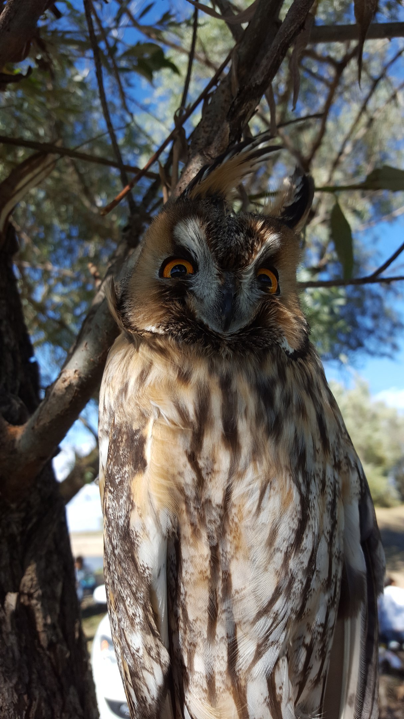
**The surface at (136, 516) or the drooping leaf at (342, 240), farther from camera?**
The drooping leaf at (342, 240).

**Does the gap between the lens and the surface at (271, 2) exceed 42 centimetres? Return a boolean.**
False

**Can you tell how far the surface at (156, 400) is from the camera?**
21 centimetres.

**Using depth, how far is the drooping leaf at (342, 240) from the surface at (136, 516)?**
18 centimetres.

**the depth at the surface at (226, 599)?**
21 centimetres.

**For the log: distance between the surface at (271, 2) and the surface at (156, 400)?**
16 centimetres.

